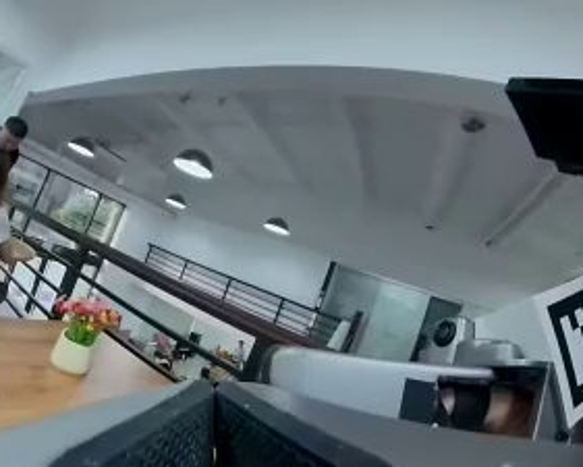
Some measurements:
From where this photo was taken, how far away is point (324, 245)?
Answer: Somewhere near 6566 millimetres.
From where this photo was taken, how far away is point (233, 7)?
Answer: Somewhere near 1752 millimetres.
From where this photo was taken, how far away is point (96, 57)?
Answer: Somewhere near 2146 millimetres.
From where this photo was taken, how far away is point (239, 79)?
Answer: Somewhere near 1649 millimetres.
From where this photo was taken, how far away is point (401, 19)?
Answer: Somewhere near 1362 millimetres.
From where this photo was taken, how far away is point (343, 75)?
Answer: Somewhere near 1409 millimetres.
